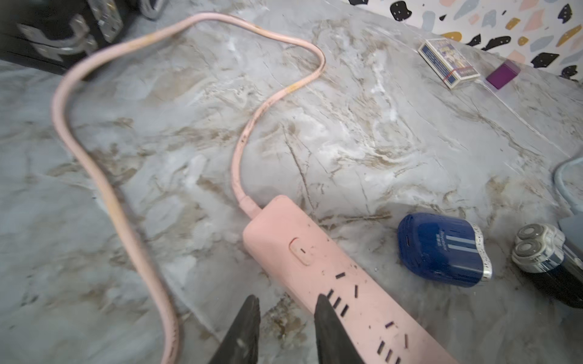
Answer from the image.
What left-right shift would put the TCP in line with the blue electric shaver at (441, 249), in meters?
0.122 meters to the right or so.

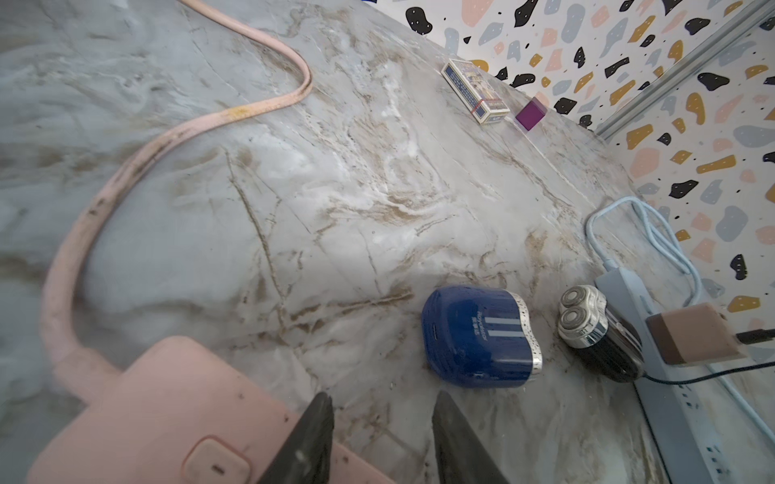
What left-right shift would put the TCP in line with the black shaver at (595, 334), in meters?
0.162 meters to the right or so.

